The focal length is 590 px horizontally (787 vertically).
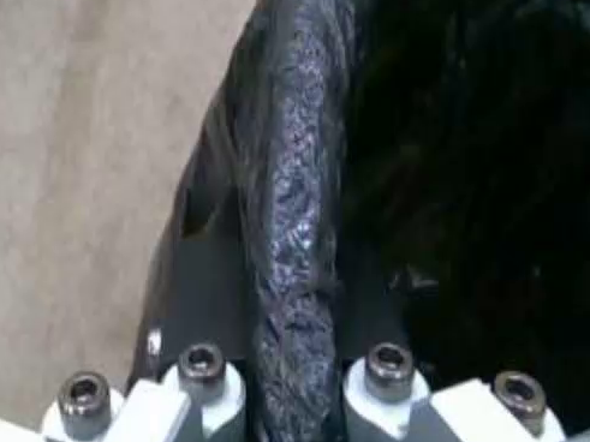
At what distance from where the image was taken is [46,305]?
511mm

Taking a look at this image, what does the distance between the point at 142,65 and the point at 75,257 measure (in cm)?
19.2

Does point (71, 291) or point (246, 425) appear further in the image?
point (71, 291)

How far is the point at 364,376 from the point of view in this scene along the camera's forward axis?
0.308 ft

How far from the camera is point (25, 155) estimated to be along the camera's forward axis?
1.913ft

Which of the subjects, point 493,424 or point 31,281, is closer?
point 493,424

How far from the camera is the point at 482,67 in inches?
7.29

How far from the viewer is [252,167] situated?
112 millimetres

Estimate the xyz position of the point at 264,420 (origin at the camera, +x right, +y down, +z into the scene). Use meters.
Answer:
(-0.005, 0.023, 0.092)

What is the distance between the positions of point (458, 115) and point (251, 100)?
0.310 feet

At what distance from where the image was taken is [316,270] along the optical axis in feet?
0.33

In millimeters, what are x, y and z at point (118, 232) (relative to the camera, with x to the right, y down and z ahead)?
(-169, 8, 546)

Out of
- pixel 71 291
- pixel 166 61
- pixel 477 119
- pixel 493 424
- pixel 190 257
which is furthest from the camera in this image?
pixel 166 61

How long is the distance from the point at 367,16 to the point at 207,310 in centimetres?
5.9

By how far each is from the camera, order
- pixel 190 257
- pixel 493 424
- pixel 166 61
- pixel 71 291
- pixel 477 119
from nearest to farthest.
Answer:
pixel 493 424 < pixel 190 257 < pixel 477 119 < pixel 71 291 < pixel 166 61

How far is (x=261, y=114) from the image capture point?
11.4 cm

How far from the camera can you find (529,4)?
0.18m

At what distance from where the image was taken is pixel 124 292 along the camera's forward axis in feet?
1.70

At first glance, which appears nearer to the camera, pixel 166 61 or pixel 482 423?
pixel 482 423

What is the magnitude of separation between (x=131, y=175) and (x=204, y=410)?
1.668ft

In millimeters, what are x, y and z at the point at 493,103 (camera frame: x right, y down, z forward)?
(61, -28, 194)

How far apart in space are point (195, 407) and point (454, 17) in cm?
12.2

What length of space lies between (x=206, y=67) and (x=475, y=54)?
0.49 meters
